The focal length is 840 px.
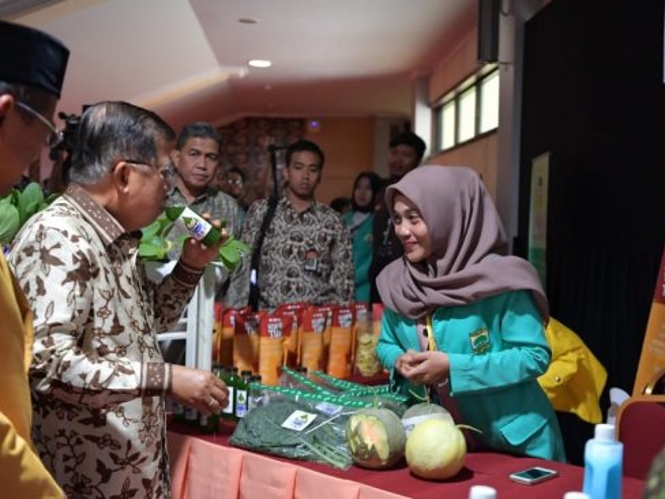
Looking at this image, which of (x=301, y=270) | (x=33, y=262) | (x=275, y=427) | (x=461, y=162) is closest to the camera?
(x=33, y=262)

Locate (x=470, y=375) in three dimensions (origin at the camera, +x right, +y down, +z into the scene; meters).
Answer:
(0.34, 0.31, 2.05)

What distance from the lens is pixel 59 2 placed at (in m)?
5.29

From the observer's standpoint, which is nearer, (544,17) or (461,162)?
(544,17)

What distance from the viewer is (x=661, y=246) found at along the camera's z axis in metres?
3.17

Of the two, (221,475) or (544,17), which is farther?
(544,17)

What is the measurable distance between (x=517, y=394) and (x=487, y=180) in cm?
437

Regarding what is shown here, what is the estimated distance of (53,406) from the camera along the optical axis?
1668 mm

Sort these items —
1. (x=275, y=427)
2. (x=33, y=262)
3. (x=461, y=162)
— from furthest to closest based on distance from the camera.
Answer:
(x=461, y=162), (x=275, y=427), (x=33, y=262)

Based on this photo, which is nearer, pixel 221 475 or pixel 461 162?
pixel 221 475

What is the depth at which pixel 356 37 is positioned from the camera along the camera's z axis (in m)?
7.08

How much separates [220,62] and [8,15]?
3810mm

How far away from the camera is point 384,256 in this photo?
452cm

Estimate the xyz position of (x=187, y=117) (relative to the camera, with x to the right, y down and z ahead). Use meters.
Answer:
(-1.99, -1.80, 11.40)

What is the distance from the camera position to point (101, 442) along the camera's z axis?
1.67 m

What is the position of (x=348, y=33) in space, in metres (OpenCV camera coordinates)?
(0.13, -1.78, 6.91)

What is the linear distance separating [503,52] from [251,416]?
3756mm

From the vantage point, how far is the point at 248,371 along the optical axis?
8.42 feet

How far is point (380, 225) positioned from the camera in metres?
4.69

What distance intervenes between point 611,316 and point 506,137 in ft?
6.71

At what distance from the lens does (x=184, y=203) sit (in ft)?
12.1

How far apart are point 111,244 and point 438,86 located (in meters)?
6.96

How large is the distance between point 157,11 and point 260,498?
5155 mm
